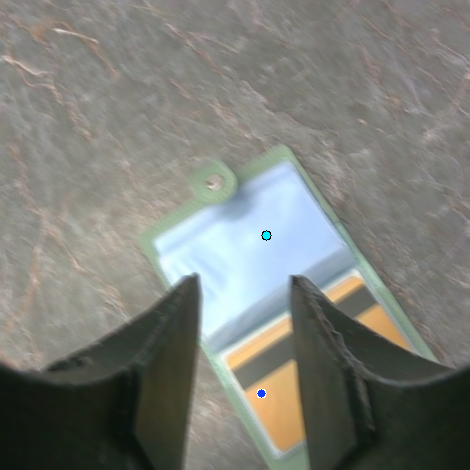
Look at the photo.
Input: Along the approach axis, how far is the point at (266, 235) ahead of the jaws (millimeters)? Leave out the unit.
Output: 69
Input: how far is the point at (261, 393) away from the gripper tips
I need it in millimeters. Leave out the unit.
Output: 99
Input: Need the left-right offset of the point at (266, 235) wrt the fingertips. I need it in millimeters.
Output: 12 to the right
